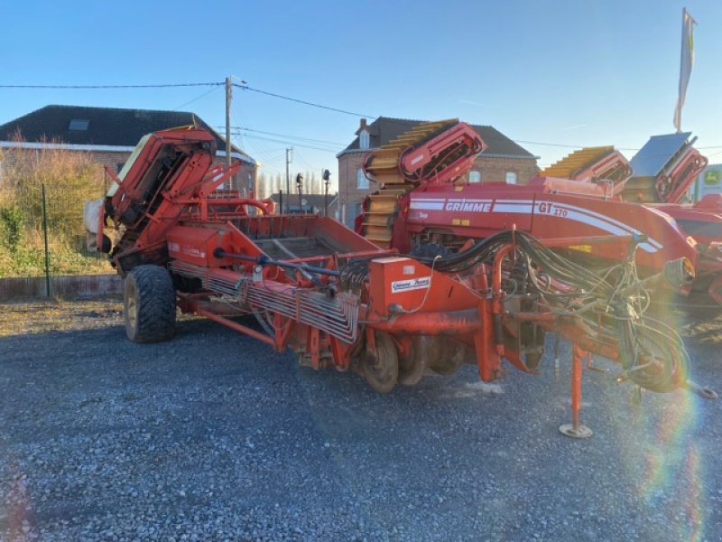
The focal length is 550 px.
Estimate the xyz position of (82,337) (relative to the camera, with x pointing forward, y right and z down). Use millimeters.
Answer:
(6895, -3505, 835)

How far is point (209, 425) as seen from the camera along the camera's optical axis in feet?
13.5

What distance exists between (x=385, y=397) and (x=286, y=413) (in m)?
0.88

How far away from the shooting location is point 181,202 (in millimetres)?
7125

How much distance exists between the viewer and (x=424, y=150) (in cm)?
878

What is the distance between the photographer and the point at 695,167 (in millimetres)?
11516

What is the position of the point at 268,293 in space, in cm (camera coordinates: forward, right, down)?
(480, -81, 19)

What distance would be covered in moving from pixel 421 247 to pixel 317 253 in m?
1.52

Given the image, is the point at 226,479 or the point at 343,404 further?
the point at 343,404

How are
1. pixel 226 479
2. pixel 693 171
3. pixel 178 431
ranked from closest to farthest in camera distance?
pixel 226 479, pixel 178 431, pixel 693 171

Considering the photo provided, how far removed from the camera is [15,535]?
2.79m

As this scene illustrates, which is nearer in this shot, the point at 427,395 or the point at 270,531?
the point at 270,531

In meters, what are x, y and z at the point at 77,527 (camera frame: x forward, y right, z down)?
(2.85, -1.48, 1.34)

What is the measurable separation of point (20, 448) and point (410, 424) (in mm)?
2740

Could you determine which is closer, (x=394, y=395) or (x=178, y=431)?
(x=178, y=431)

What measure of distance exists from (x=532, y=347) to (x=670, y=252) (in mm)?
3213

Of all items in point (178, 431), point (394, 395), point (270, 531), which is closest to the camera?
point (270, 531)

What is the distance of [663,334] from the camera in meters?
3.23

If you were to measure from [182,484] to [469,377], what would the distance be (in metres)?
2.89

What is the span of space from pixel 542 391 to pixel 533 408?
444 mm

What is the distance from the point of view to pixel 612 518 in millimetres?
2979

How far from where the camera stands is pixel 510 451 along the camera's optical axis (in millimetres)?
3754

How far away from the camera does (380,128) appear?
118ft
